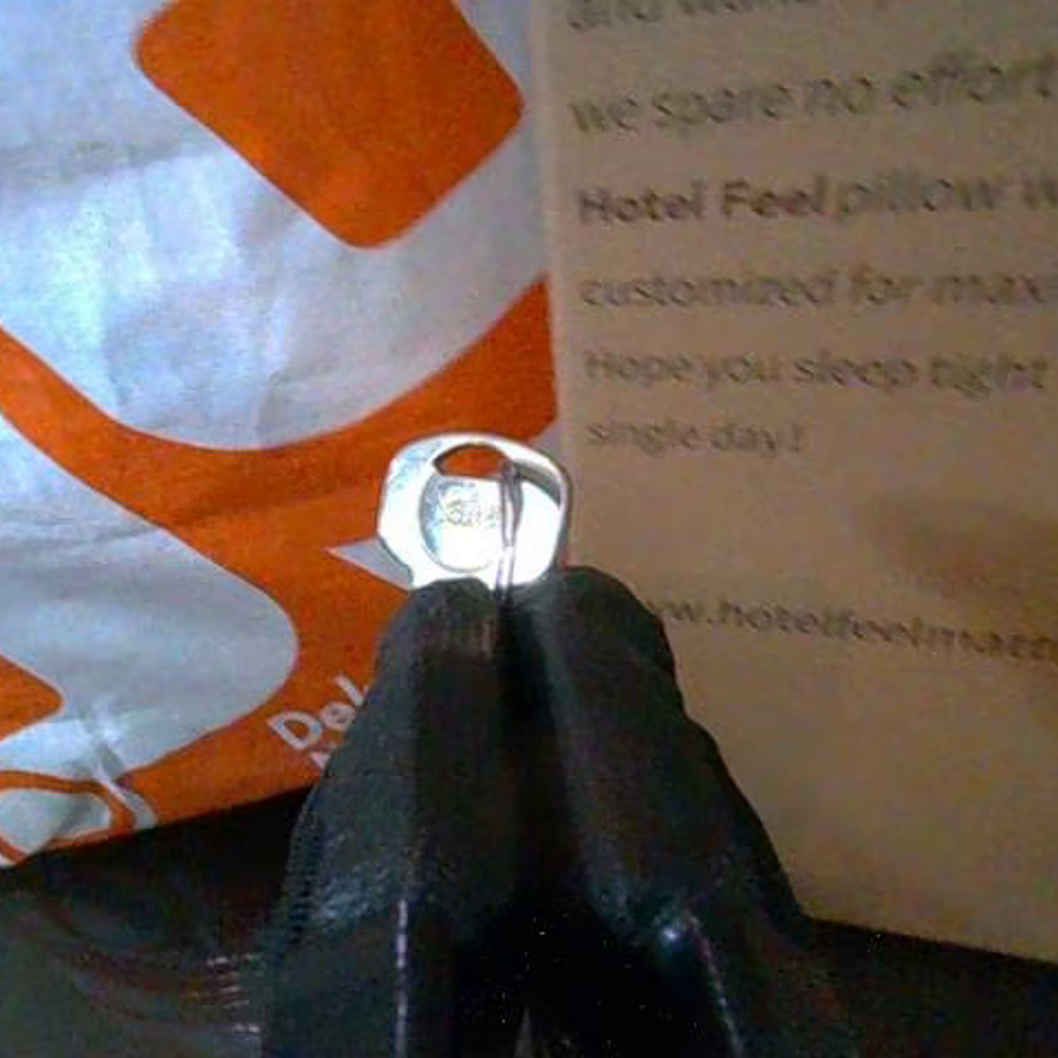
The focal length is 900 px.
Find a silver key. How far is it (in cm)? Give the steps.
Position in the image: (452, 527)
Opposite edges: (381, 506), (568, 516)
Span in pixels = sqrt((568 - 381)**2 + (516 - 506)**2) = 187 px
Real span ~ 2.1 cm
Depth = focal length * real span / span in pixels = 900 * 2.1 / 187 = 10.1 cm
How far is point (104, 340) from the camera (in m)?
0.193
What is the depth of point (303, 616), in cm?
24.1
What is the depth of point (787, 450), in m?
0.150
